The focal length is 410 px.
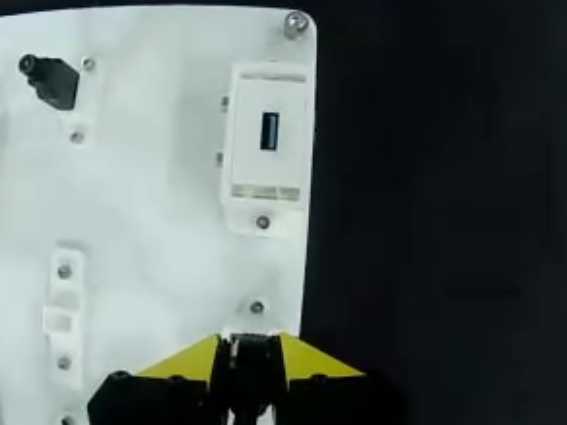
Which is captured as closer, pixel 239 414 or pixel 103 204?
pixel 239 414

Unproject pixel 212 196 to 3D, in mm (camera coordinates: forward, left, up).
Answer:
(153, 27, 6)

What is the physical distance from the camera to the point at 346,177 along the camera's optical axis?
0.535ft

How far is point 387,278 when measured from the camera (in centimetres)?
16.3

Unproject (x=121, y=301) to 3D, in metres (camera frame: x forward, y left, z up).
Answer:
(0.150, 0.063, -0.036)

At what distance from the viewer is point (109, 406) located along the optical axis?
6.6 centimetres

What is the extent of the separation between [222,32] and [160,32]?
27 millimetres

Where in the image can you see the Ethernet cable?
(245, 414)

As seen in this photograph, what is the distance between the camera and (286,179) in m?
0.134

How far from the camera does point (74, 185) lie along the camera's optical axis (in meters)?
0.151

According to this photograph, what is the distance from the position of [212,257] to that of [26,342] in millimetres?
94

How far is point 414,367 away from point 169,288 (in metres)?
0.107

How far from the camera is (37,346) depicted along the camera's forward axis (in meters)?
0.148

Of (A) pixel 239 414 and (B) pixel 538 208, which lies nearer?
(A) pixel 239 414

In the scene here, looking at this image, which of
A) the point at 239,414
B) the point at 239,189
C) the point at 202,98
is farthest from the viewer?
the point at 202,98

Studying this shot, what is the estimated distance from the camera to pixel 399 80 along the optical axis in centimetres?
16.5

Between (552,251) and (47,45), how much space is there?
25.4cm

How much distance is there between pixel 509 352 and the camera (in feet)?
0.540
